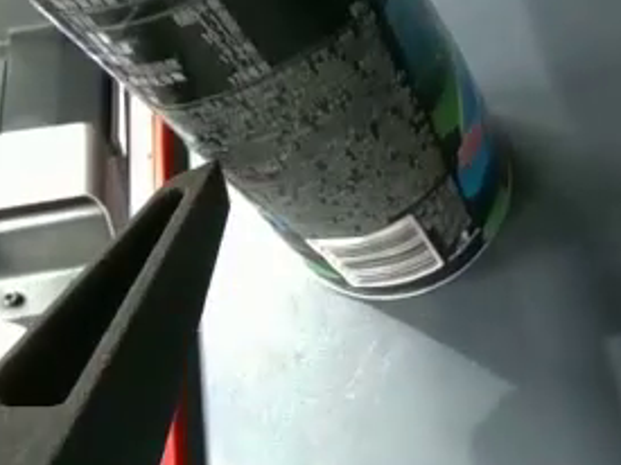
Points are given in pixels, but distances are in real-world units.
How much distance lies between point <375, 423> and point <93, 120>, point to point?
Around 33.1 centimetres.

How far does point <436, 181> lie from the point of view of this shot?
Looks like 14.8 centimetres.

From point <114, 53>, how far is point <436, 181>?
7.0 centimetres

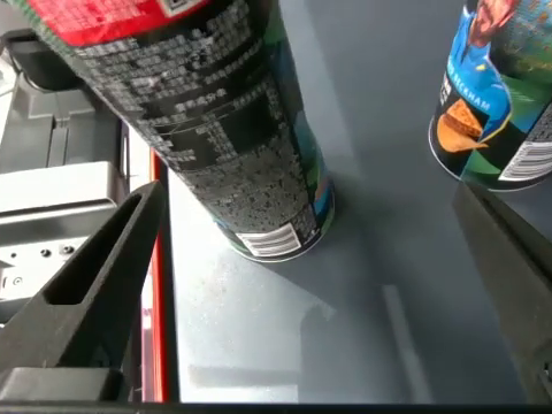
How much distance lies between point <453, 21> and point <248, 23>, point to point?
Around 22.9 centimetres.

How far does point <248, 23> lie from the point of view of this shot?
Looks like 7.7 centimetres.

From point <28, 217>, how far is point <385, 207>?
38.9 centimetres

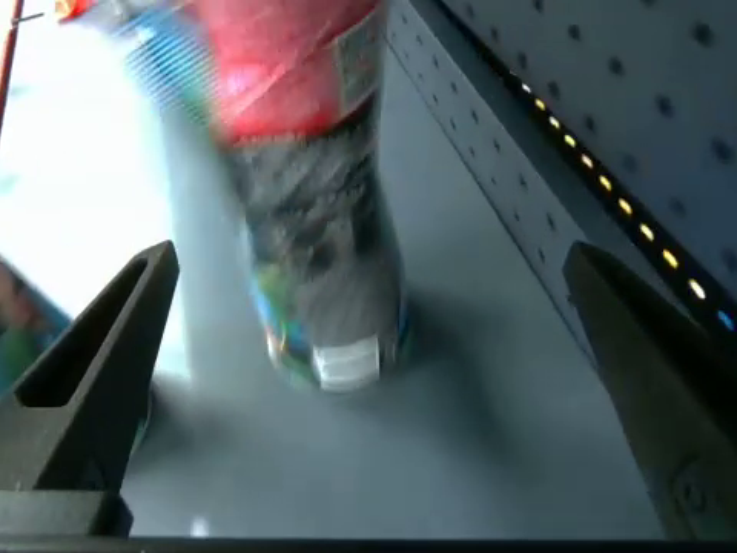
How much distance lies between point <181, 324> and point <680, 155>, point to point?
Around 22.2 centimetres.

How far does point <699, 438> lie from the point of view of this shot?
Looks like 8.0 centimetres.

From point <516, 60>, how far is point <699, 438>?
20.9 centimetres

